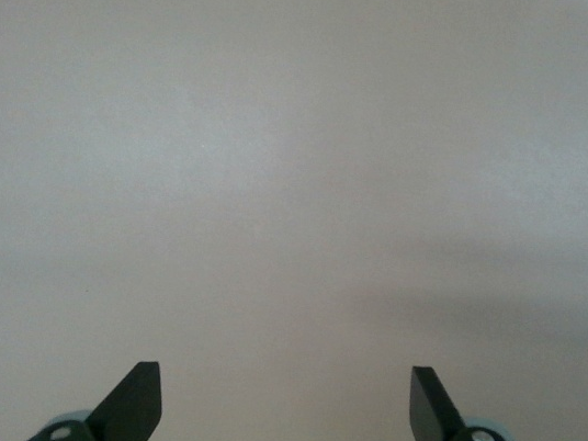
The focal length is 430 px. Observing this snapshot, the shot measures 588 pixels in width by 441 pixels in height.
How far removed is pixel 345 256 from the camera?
591 millimetres

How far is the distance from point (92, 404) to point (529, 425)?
0.634 m

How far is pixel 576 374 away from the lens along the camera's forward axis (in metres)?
0.570

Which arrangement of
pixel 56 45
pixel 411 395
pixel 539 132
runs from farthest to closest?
1. pixel 56 45
2. pixel 539 132
3. pixel 411 395

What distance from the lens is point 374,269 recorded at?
58.8 centimetres

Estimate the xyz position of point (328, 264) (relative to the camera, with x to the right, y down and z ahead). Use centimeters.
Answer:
(4.9, 6.2, 59.3)

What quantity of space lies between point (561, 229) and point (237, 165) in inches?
17.92

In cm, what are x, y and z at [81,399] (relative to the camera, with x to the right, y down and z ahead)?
(-31.3, 26.5, 63.2)

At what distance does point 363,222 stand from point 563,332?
1.049 ft

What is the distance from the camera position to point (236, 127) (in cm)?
59.5

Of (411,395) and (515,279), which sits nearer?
(411,395)

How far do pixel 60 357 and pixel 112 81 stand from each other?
1.331 ft

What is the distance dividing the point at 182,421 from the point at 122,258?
25.5cm

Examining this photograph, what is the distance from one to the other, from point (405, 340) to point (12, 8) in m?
0.719

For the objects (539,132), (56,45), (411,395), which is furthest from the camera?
(56,45)

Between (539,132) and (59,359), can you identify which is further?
(59,359)

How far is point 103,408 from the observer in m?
0.119

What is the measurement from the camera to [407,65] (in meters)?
0.572

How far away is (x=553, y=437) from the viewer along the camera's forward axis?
576 millimetres

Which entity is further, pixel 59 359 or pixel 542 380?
pixel 59 359

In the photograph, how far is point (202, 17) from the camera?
1.940ft

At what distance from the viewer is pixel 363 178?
58.4 centimetres

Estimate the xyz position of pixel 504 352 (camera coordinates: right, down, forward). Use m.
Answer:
(0.295, 0.186, 0.578)
